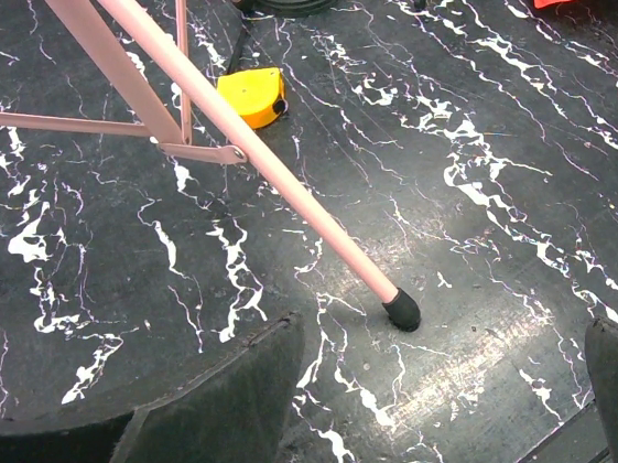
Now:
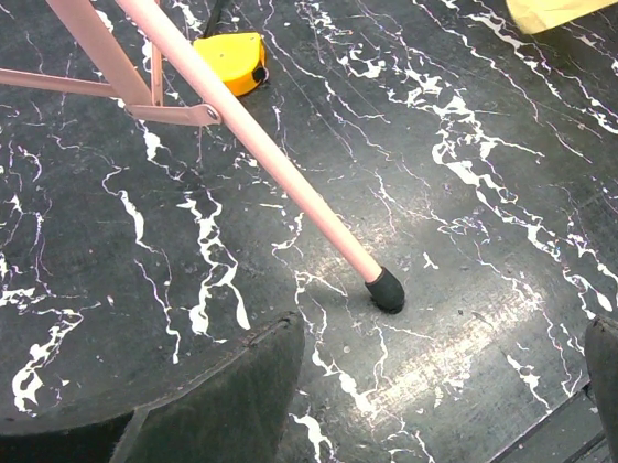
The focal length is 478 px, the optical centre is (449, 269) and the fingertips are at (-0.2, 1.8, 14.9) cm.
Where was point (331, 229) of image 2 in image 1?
[347, 252]
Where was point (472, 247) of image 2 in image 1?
[483, 266]
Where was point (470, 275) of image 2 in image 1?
[483, 292]
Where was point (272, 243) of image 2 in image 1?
[294, 266]
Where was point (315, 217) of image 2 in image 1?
[332, 241]
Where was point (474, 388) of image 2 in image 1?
[488, 402]
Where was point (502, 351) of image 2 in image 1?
[515, 365]
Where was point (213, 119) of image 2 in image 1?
[239, 158]
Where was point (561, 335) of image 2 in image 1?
[571, 349]
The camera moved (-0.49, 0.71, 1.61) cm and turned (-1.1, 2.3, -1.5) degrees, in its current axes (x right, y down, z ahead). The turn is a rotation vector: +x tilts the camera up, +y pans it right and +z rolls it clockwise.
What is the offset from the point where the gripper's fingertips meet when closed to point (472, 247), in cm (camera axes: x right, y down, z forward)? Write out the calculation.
Same point in image 1: (483, 266)
Lens distortion: small
With the camera's turn undone = (483, 266) rotated by (1.1, -2.3, 1.5) degrees = (464, 257)
Disparity in y = 257 - 247 = 10 px
Pixels from centre = 257 - 269 = -12 px
Depth = (focal length * move down - pixels from centre * move ahead) / disparity = (478 * 0.71 - (-12) * 1.61) / 10 = (339.38 - (-19.32)) / 10 = 358.7 / 10 = 35.9 cm
Right of the camera = (x - centre x) * depth / focal length = (472 - 449) * 35.9 / 478 = 1.7 cm
Down from the camera = (y - centre y) * depth / focal length = (247 - 269) * 35.9 / 478 = -1.7 cm
From the fingertips = (right, down, depth) - fingertips = (1.7, -1.7, 35.9) - (-0.2, 1.8, 14.9) = (1.9, -3.5, 21.0) cm
If I closed now, would that point be between the fingertips? no
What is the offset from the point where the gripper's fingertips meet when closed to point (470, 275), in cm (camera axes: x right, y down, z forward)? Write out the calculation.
Same point in image 1: (483, 292)
Lens distortion: small
With the camera's turn undone = (483, 292) rotated by (1.1, -2.3, 1.5) degrees = (463, 283)
Disparity in y = 283 - 275 = 8 px, too small to triangulate
Depth ~ 34.1 cm
Right of the camera = (x - centre x) * depth / focal length = (470 - 449) * 34.1 / 478 = 1.5 cm
Down from the camera = (y - centre y) * depth / focal length = (275 - 269) * 34.1 / 478 = 0.4 cm
From the fingertips = (right, down, depth) - fingertips = (1.5, 0.4, 34.1) - (-0.2, 1.8, 14.9) = (1.7, -1.4, 19.2) cm
If I closed now, would that point be between the fingertips? no
